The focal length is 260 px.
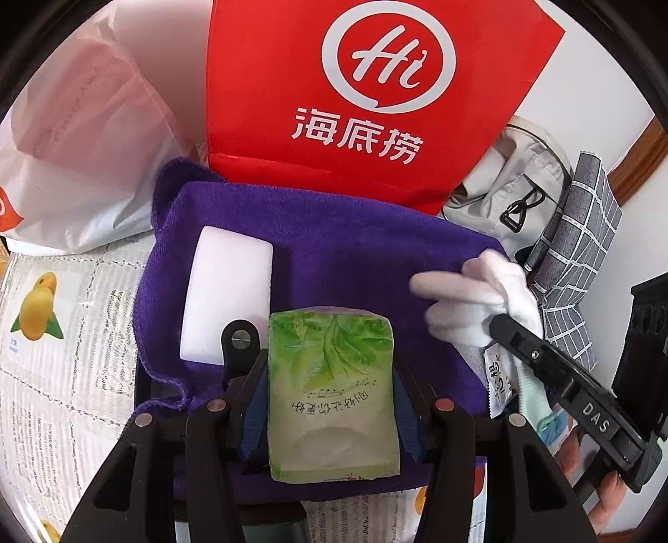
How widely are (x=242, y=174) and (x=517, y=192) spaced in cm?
28.4

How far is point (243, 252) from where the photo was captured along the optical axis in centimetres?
15.1

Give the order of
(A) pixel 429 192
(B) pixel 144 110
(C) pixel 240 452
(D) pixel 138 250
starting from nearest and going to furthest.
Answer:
(C) pixel 240 452 → (B) pixel 144 110 → (D) pixel 138 250 → (A) pixel 429 192

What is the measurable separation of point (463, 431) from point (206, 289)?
0.134m

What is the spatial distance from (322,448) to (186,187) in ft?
0.630

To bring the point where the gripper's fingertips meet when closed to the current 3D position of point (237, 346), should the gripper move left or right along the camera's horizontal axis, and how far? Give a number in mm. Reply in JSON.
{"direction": "left", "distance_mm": 47}

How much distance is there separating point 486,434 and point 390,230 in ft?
0.637

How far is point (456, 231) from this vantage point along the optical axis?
23.9cm

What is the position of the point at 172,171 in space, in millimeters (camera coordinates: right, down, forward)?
(-122, -91, 155)

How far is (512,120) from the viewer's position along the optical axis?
0.544 ft

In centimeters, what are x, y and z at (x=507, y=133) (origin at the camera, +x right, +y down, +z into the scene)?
(18.0, -15.9, 17.6)

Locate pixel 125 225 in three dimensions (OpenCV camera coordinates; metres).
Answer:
(-0.158, -0.050, 0.147)

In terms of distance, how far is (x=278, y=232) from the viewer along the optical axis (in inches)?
7.80

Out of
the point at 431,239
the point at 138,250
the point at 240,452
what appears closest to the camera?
the point at 240,452

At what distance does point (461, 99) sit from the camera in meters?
0.126

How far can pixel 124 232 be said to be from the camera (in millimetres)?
151

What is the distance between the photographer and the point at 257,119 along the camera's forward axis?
0.477ft

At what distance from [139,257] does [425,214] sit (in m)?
0.258

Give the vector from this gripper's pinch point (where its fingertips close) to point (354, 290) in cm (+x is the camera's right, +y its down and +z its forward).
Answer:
(2.0, -3.5, 7.5)

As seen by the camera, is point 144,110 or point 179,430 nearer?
point 179,430

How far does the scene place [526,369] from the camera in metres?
0.132

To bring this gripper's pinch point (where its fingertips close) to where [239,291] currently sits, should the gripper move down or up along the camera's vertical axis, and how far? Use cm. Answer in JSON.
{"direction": "up", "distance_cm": 3.4}

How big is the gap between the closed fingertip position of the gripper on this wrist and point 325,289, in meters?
0.076

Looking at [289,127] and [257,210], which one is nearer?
[289,127]

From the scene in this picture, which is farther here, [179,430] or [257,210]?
[257,210]

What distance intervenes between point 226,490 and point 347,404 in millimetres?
58

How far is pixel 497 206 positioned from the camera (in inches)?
9.22
